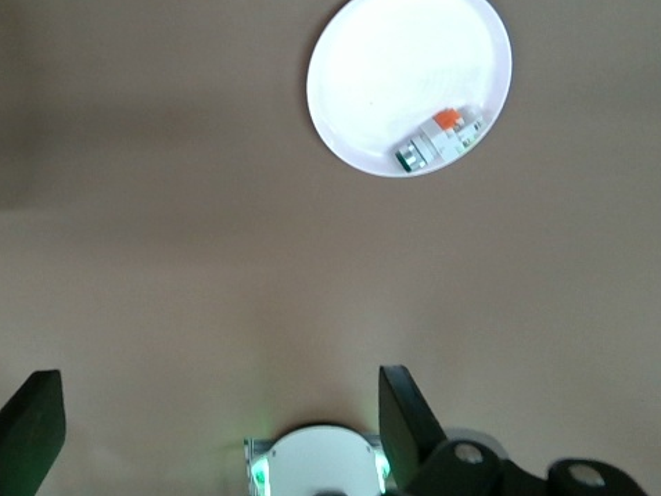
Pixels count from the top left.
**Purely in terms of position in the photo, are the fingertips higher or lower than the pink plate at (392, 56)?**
The fingertips are lower in the photo.

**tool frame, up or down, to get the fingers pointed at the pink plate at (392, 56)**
It's up.

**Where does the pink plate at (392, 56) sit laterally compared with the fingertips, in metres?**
It comes to 0.137m to the right.

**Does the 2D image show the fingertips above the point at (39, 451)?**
Yes.

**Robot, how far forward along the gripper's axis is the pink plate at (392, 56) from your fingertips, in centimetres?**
Approximately 33.9cm.

